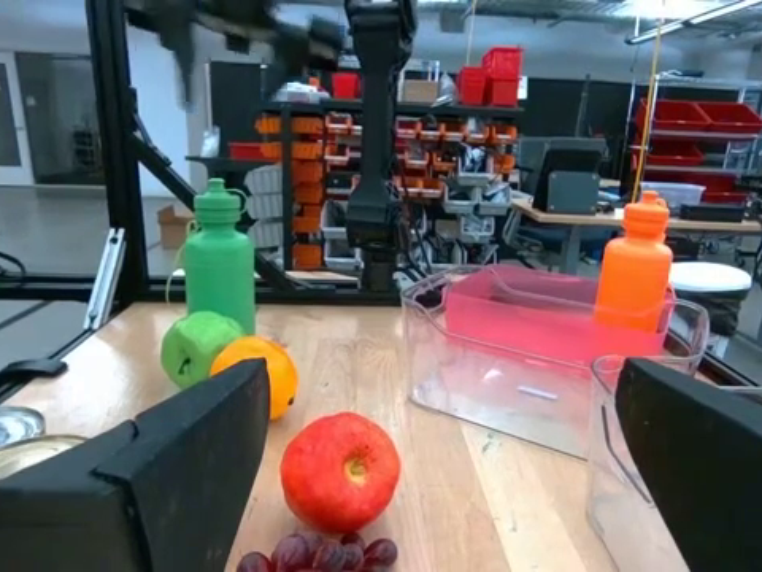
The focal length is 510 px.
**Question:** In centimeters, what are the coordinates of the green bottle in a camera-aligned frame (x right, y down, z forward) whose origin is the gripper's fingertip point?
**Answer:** (-18.4, -5.8, 39.3)

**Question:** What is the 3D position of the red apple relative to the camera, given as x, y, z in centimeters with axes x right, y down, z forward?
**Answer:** (-3.1, 10.3, 30.4)

